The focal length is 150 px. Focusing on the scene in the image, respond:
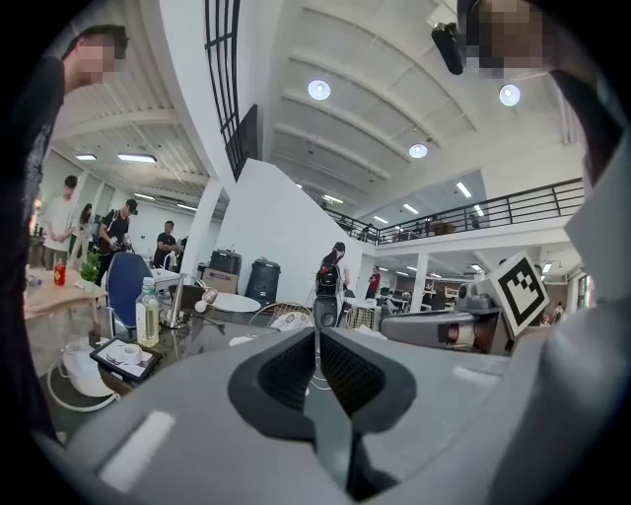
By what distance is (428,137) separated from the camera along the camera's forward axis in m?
3.411

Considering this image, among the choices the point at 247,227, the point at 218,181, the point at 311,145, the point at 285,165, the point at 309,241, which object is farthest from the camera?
the point at 285,165

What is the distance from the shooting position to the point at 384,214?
728.4 cm

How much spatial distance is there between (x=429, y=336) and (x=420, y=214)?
8.310m

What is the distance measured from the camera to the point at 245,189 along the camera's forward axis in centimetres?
339.0

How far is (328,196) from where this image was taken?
7.663m

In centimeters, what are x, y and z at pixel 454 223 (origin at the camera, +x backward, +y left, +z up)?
(-374.4, -435.0, 95.2)

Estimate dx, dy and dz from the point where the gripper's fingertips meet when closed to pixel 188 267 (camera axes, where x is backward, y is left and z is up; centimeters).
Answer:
(-203.8, 229.2, -20.7)

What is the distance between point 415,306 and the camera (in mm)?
3876

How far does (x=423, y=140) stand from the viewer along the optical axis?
362.6 cm

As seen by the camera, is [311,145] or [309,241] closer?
[309,241]

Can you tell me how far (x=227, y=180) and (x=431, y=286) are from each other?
6191 millimetres

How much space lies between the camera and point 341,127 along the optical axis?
4169 millimetres

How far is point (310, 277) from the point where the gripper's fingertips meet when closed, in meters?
3.725

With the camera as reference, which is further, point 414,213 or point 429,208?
point 414,213

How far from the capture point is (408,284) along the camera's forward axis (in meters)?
6.809

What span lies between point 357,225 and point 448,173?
3.793 m

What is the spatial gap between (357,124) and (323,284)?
16.422 feet

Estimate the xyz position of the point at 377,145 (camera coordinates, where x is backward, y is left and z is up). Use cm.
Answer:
(-455.8, -216.6, 395.3)

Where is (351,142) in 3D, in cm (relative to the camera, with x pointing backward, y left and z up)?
(-470.8, -123.9, 410.0)

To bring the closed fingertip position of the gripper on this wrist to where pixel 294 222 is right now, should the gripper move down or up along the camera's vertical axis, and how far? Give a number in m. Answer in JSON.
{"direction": "up", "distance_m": 0.841}

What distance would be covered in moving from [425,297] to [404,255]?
166.0 centimetres

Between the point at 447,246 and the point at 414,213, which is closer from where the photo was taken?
the point at 447,246

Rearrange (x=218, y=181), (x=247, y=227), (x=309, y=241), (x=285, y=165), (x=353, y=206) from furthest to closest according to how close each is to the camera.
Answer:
(x=353, y=206), (x=285, y=165), (x=309, y=241), (x=247, y=227), (x=218, y=181)

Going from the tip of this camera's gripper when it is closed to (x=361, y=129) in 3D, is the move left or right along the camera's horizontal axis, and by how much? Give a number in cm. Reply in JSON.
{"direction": "right", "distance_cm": 143.3}

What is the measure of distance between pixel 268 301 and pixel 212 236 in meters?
3.936

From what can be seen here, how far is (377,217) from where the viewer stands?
306.34 inches
